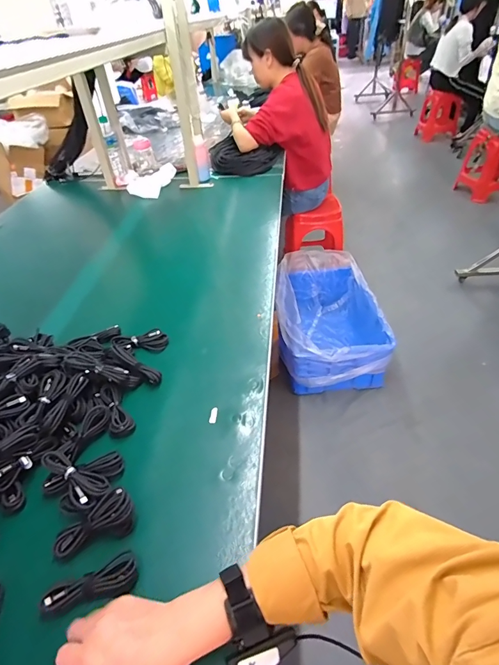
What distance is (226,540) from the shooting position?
46.3cm

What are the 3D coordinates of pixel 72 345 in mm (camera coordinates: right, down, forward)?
(-355, 26, 728)

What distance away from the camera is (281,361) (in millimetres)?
1558

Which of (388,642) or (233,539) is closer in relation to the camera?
(388,642)

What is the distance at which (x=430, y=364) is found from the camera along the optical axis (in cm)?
157.3

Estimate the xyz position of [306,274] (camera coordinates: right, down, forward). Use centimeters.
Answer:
(28.9, -29.2, 183.3)

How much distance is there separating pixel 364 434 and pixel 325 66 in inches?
91.92

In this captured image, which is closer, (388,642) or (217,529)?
(388,642)

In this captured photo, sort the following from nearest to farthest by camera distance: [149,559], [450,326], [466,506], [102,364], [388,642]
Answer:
1. [388,642]
2. [149,559]
3. [102,364]
4. [466,506]
5. [450,326]

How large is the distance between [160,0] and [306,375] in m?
1.28

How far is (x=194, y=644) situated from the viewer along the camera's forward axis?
1.082 ft

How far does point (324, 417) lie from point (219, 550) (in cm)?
105.5

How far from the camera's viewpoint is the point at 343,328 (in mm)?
1836

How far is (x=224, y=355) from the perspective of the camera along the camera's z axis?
1.80 m

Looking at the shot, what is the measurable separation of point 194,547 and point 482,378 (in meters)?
1.49

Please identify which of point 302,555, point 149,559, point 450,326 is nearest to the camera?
point 302,555

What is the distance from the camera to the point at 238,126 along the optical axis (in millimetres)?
1621

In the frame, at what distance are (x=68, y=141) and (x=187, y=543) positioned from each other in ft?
5.04

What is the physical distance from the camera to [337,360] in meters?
1.37

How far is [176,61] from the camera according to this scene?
109.1 centimetres

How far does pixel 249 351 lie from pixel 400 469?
81.8cm

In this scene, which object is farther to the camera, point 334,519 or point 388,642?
point 334,519

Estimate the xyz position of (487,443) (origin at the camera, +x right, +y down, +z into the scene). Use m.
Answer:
(0.908, 0.423, 1.383)
